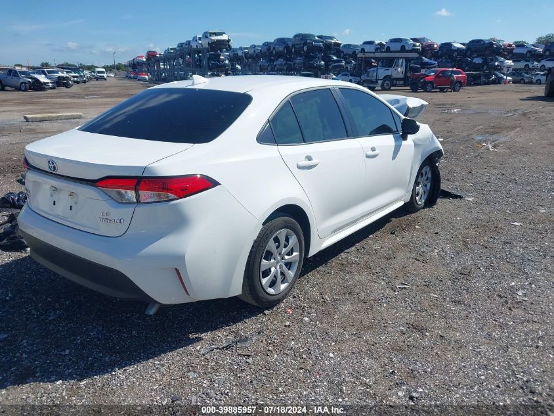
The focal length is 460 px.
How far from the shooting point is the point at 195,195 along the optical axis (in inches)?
113

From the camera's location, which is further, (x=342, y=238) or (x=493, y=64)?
(x=493, y=64)

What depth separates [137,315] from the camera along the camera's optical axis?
3511 mm

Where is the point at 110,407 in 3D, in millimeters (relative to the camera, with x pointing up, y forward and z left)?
(-1116, 2572, 931)

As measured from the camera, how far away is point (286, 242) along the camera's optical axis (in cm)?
366

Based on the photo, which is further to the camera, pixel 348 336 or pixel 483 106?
pixel 483 106

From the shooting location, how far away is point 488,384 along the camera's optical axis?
2.79 meters

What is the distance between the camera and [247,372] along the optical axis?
2.90m

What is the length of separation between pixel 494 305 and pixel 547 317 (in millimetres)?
373

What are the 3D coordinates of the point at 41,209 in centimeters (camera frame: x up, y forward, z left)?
(-1, 333, 171)

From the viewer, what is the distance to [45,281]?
3979 millimetres

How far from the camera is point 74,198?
3.03 meters

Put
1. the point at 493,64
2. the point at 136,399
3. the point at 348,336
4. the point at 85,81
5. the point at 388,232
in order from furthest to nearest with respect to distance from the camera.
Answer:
the point at 85,81 → the point at 493,64 → the point at 388,232 → the point at 348,336 → the point at 136,399

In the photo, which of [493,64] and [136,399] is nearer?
[136,399]

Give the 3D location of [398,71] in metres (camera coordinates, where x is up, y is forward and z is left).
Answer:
(11.16, 37.76, -10.00)

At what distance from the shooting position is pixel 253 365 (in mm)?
2963

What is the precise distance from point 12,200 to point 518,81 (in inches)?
1952

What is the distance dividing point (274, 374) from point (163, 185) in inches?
53.6

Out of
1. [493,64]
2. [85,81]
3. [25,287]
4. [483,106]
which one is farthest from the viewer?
[85,81]

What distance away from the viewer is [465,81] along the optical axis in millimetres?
36417

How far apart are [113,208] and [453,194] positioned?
5348 millimetres

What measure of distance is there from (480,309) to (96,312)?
2993 millimetres

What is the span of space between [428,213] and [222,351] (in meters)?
3.81
